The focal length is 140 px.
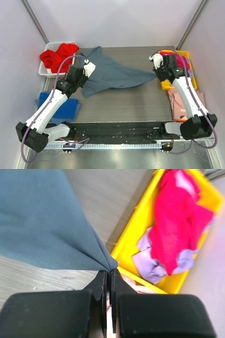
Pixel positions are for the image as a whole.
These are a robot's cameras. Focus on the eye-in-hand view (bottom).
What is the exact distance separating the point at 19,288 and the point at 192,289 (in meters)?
0.480

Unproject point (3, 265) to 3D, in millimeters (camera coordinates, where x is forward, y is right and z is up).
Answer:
(326, -263, -28)

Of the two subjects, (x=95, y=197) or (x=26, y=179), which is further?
(x=95, y=197)

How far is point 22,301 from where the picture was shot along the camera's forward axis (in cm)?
3.3

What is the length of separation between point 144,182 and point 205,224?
215mm

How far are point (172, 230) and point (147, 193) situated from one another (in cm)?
12.5

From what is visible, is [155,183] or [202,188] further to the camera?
[202,188]

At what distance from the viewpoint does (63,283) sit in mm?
375

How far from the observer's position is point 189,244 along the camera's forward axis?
39.7cm

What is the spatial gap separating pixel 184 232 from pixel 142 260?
0.143 m

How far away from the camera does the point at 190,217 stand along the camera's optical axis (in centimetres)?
36.8

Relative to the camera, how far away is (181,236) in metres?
0.388

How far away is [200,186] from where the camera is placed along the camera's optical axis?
428 mm

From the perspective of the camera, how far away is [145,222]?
1.408 ft

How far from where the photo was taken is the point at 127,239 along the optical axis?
0.418m

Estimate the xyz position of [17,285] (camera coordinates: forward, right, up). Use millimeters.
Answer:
(340, -240, -80)

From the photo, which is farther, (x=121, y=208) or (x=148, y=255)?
(x=148, y=255)

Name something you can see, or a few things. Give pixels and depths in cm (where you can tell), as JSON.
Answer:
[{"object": "magenta t-shirt", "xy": [175, 214], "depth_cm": 38.0}, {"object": "yellow tray", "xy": [135, 229]}]
